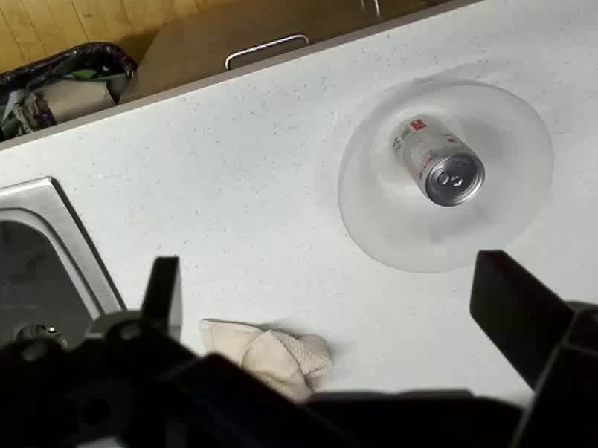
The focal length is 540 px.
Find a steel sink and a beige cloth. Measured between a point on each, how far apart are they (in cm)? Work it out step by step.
Steel sink: at (71, 224), depth ~ 63.2 cm
Beige cloth: at (277, 358), depth ~ 66.6 cm
Offset across the image ~ 29.4 cm
Depth offset = 66.6 - 63.2 = 3.4 cm
Straight-line distance = sqrt(offset across the image**2 + depth offset**2) = sqrt(29.4**2 + 3.4**2) = 29.6 cm
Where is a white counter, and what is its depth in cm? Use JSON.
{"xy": [220, 191], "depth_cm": 61.2}
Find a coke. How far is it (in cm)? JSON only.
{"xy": [437, 158], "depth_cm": 48.2}
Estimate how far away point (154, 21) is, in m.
1.312
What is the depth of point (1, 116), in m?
1.050
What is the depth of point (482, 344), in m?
0.724
